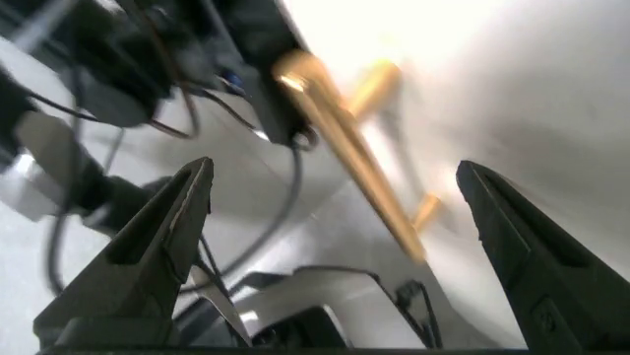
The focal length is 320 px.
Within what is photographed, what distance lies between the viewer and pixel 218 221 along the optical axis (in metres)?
0.834

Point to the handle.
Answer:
(344,157)
